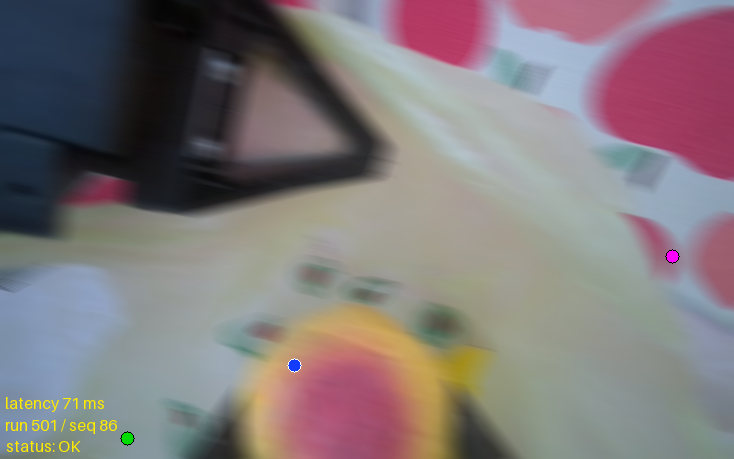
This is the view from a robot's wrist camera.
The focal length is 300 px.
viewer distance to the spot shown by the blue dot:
77 mm
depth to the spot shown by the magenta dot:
403 mm
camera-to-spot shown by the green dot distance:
266 mm
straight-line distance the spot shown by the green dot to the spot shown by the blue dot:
314 mm
